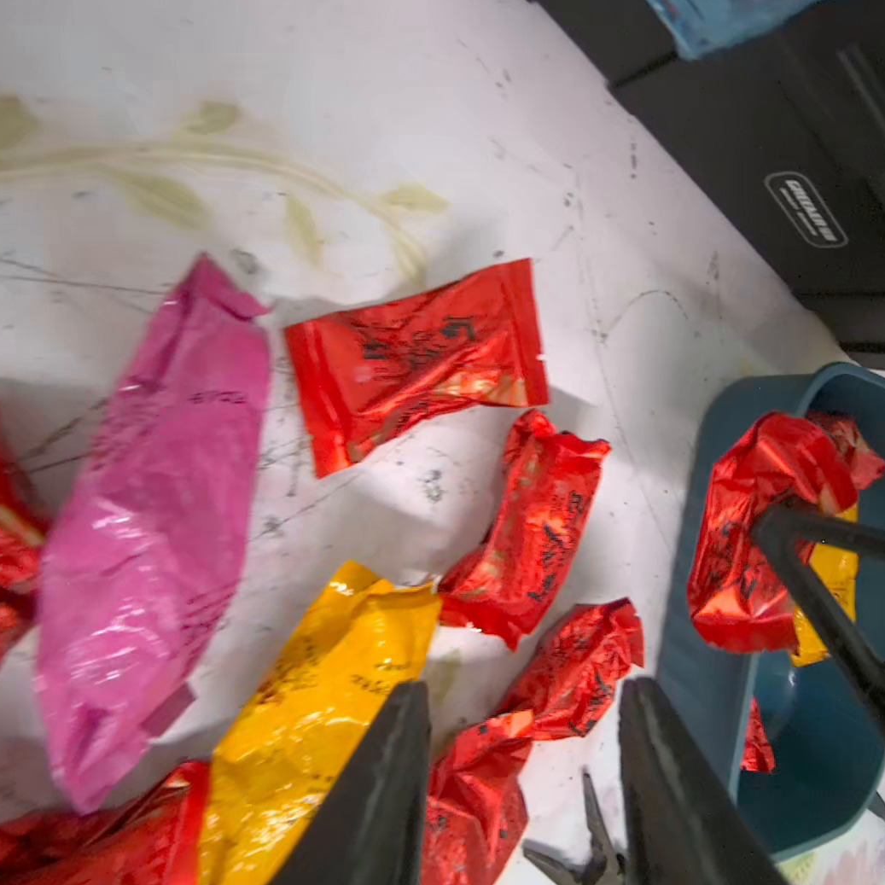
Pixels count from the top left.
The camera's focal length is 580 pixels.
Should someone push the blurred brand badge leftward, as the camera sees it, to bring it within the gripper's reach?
yes
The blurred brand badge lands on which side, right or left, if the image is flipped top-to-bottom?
right
